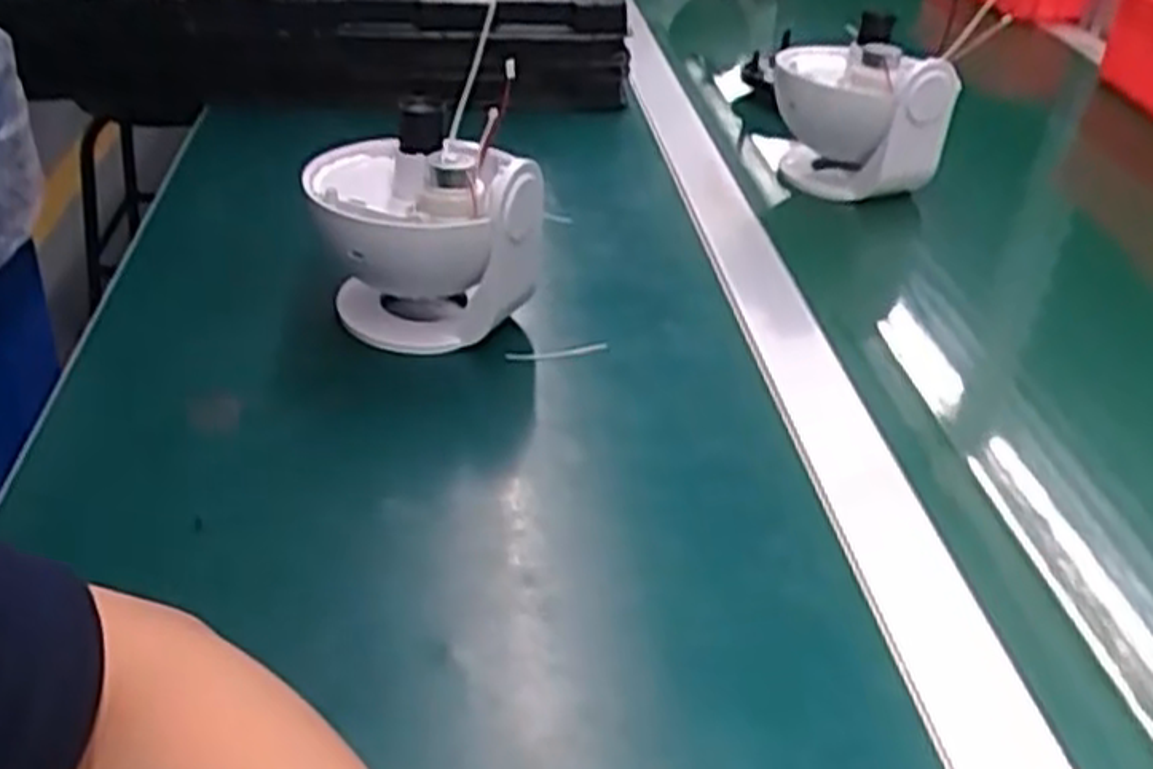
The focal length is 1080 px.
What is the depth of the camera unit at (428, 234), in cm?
56.9
